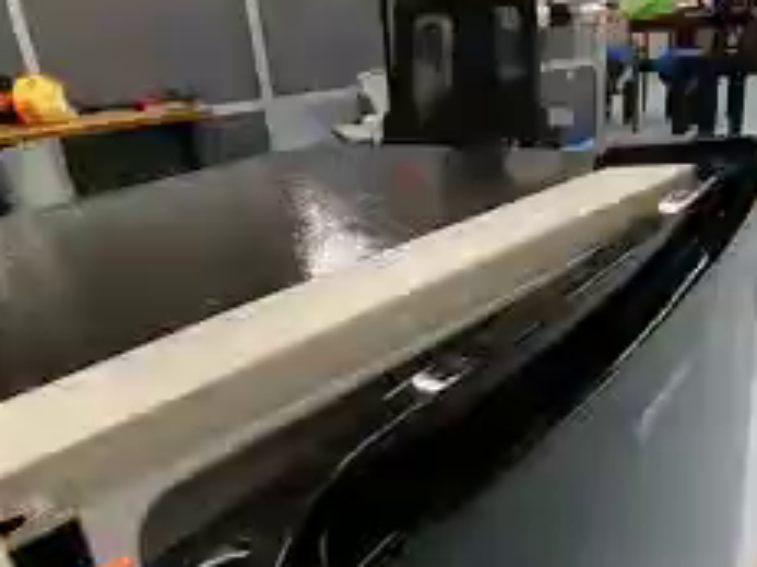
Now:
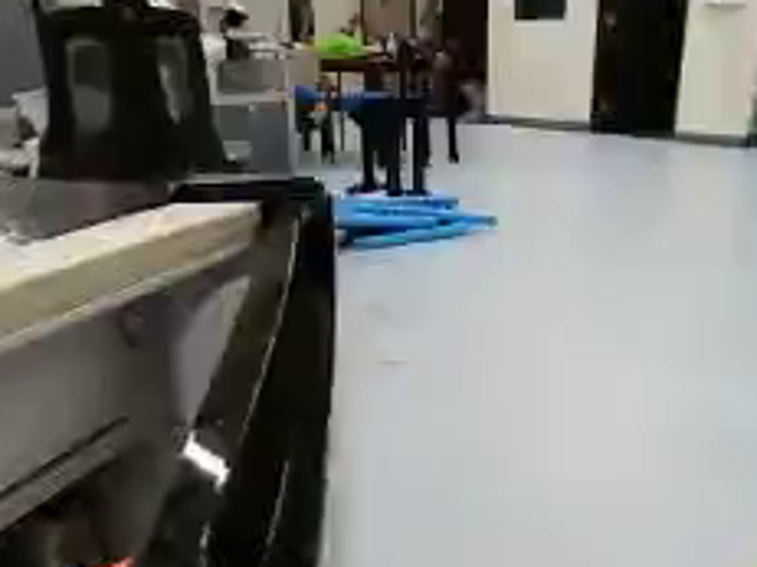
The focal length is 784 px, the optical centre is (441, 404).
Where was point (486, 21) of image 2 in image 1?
out of view
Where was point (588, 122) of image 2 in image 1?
out of view
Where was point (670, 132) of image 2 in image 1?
out of view
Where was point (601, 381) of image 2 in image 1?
out of view
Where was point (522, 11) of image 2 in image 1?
out of view
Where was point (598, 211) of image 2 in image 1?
out of view
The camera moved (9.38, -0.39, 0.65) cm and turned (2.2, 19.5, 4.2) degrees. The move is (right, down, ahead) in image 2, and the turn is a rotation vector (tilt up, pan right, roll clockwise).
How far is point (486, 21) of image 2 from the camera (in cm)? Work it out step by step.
Same point in image 1: out of view, so can't triangulate
Depth ≈ 781.0 cm
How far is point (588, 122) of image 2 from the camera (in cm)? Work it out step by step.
Same point in image 1: out of view, so can't triangulate
Depth ≈ 738.1 cm
